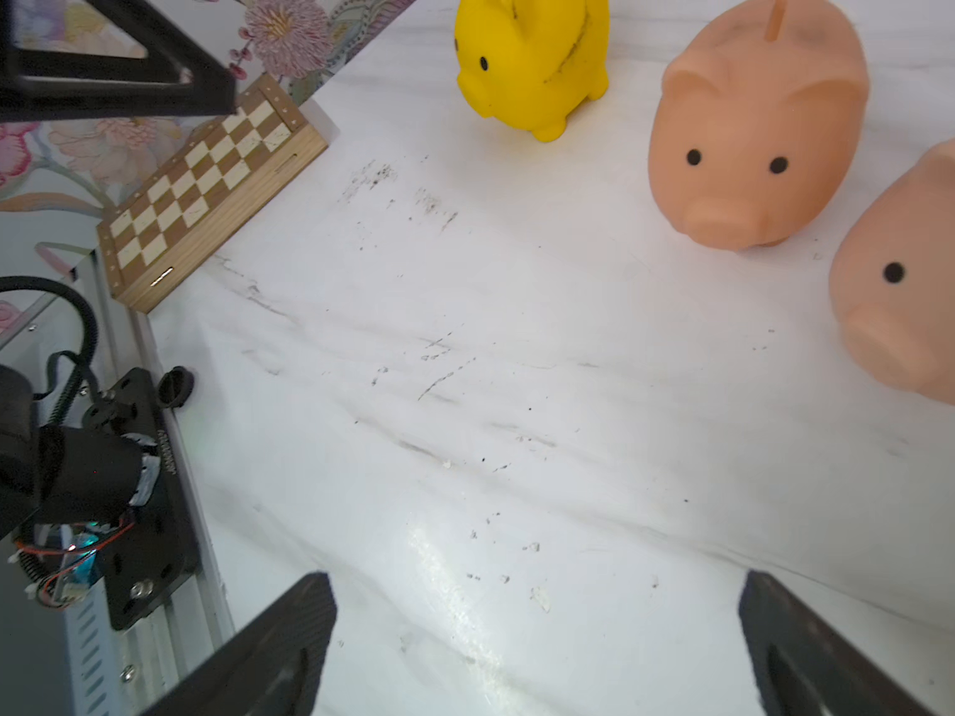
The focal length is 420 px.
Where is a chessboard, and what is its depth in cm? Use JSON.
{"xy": [246, 150], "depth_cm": 40.5}
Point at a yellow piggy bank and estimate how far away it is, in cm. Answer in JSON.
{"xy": [528, 45], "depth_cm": 26.3}
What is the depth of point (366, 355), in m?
0.32
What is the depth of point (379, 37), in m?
0.46
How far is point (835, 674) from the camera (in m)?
0.07
